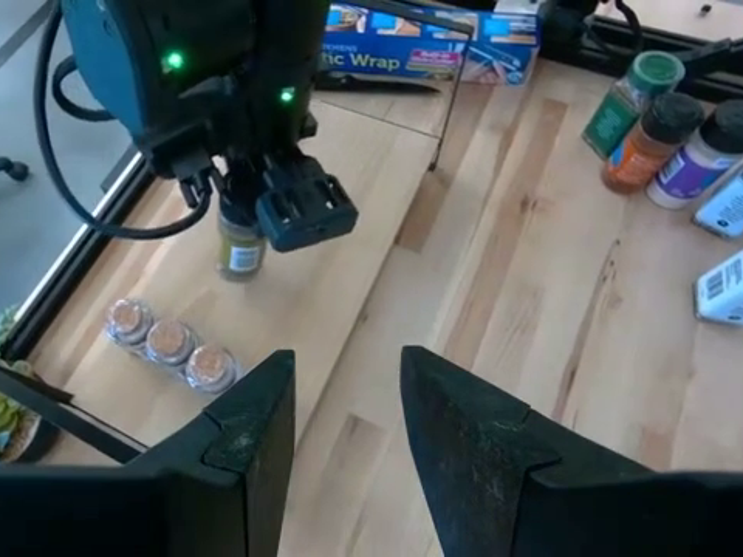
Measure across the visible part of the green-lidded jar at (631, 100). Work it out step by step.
True span ≈ 4.0 cm
Edges: (614, 83), (642, 110)
Span in pixels = √((642 - 614)² + (110 - 83)²) = 39 px
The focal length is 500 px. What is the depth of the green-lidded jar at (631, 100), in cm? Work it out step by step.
Depth = focal length · true span / span in pixels = 500 · 4.0 / 39 = 51.3 cm
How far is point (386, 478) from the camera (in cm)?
43.9
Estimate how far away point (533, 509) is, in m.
0.06
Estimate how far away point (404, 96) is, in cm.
61.9
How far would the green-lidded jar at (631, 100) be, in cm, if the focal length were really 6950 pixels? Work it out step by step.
Depth = focal length · true span / span in pixels = 6950 · 4.0 / 39 = 712.8 cm
